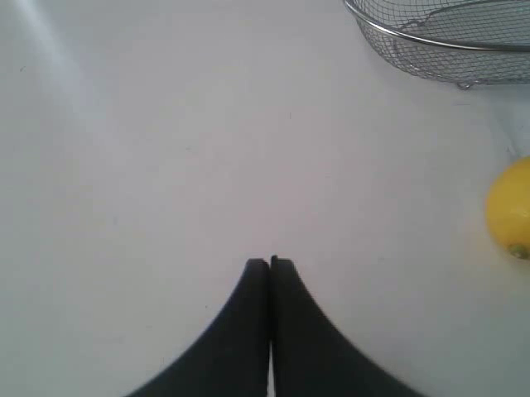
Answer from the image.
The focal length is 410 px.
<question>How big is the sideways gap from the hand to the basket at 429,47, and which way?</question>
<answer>10.9cm right</answer>
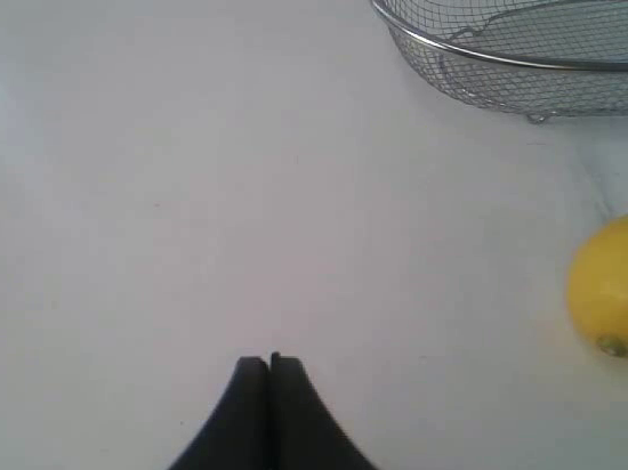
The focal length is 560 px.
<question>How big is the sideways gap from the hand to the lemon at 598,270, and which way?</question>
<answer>12.2cm right</answer>
